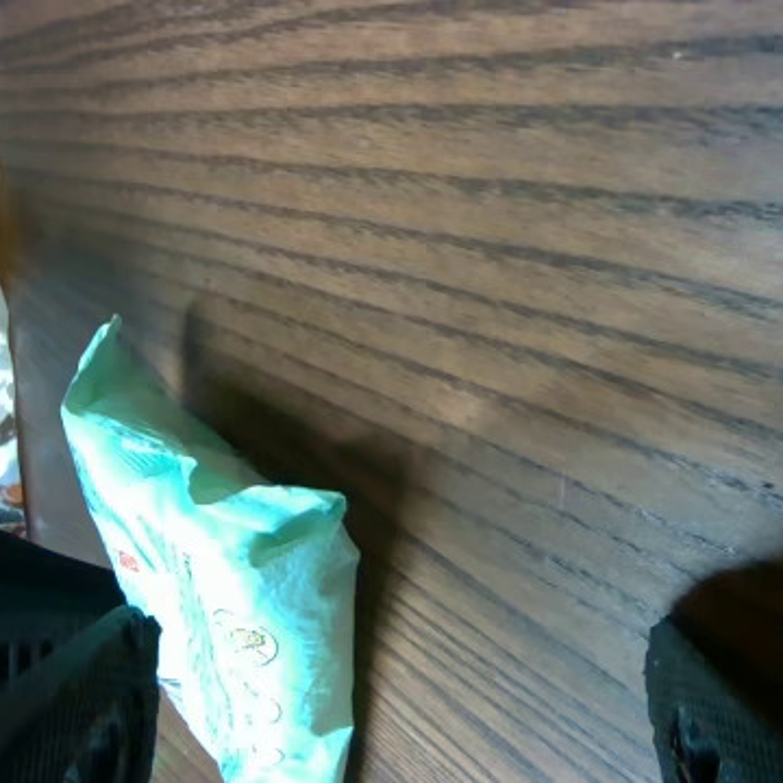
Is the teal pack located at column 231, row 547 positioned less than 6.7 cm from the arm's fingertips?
Yes.
